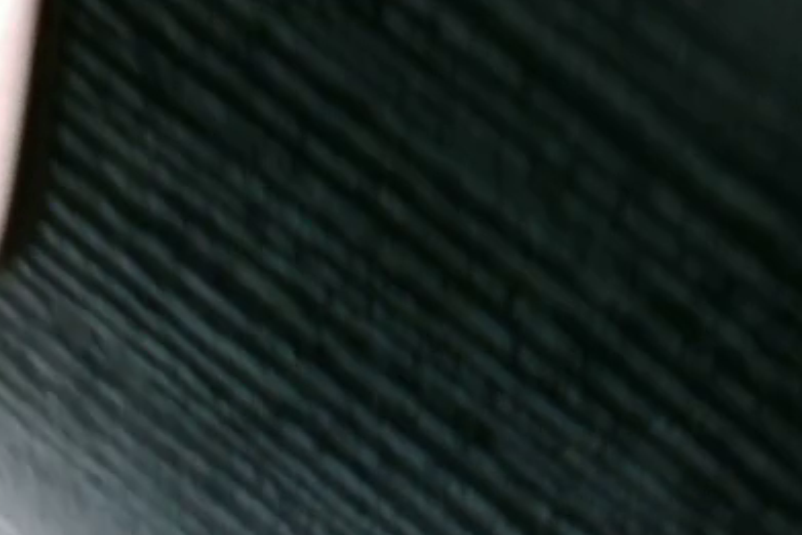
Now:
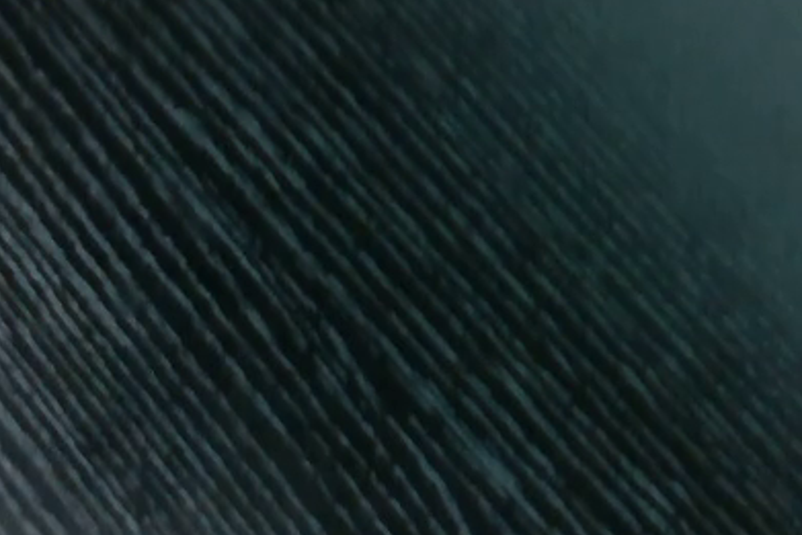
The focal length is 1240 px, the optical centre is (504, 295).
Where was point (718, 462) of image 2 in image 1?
out of view
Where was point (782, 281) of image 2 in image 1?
out of view
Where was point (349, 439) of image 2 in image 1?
out of view
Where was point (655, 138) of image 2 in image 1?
out of view
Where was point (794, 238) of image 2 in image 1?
out of view
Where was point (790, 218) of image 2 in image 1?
out of view
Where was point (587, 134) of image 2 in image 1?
out of view
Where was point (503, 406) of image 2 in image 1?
out of view
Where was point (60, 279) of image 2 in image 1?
out of view
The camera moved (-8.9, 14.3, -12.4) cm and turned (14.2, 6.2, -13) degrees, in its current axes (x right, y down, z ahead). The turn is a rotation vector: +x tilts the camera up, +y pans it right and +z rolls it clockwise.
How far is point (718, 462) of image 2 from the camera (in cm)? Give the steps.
Same point in image 1: out of view, so can't triangulate
Depth by eye ≈ 27.1 cm
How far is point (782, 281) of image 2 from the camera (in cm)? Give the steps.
Same point in image 1: out of view, so can't triangulate
Depth by eye ≈ 27.8 cm
